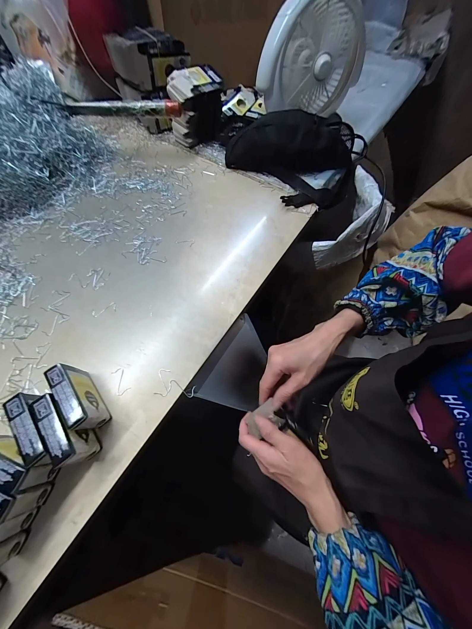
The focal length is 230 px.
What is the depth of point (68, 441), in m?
0.237
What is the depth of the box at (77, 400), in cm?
26.5
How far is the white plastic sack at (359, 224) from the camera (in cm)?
52.5
